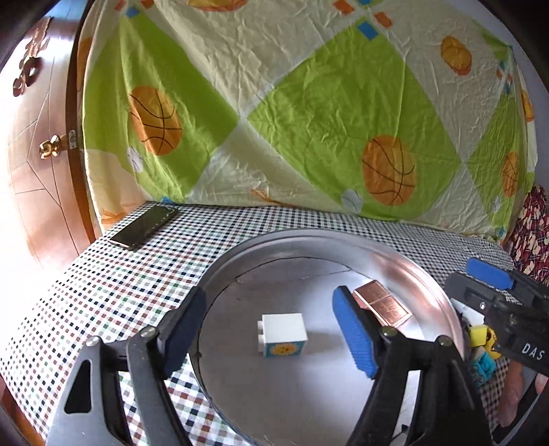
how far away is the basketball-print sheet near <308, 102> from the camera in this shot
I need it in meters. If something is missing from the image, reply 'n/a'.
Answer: I'd say 0.326 metres.
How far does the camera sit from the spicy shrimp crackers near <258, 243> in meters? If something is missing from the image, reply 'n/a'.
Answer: n/a
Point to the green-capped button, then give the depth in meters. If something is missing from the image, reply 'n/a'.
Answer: n/a
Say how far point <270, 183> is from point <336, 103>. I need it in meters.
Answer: Close to 0.217 metres.
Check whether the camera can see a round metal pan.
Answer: Yes
